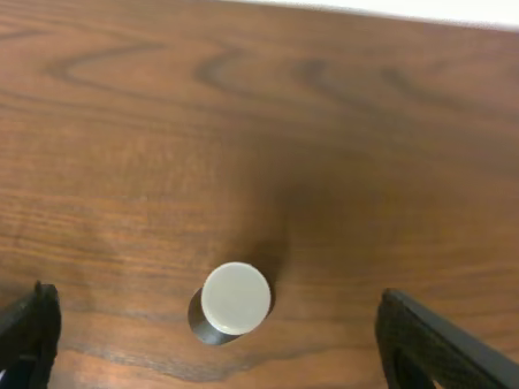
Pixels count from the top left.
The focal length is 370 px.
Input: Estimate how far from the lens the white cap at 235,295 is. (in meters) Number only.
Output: 0.159
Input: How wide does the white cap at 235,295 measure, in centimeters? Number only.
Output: 3.0
